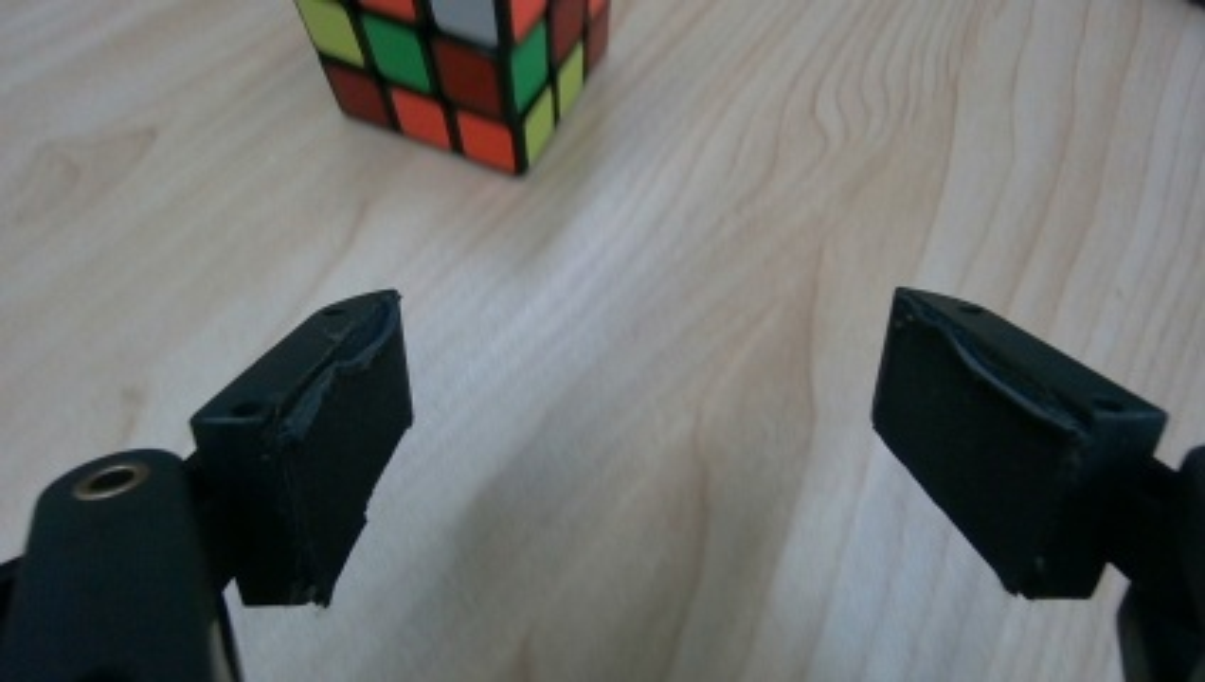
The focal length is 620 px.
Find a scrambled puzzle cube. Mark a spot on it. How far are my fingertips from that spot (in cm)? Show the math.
Where the fingertips would meet: pixel (657, 352), depth ~ 11.2 cm
Scrambled puzzle cube: pixel (461, 72), depth ~ 13.5 cm
Forward = object depth - fingertip depth = 13.5 - 11.2 = 2.3 cm
Right of the fingertips ~ -4.1 cm
Down from the fingertips ~ -6.1 cm
Straight-line distance = sqrt(forward**2 + right**2 + down**2) = sqrt(2.3**2 + (-4.1)**2 + (-6.1)**2) = 7.7 cm
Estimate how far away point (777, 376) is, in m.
0.135
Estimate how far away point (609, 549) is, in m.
0.117
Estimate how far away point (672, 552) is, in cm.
11.8
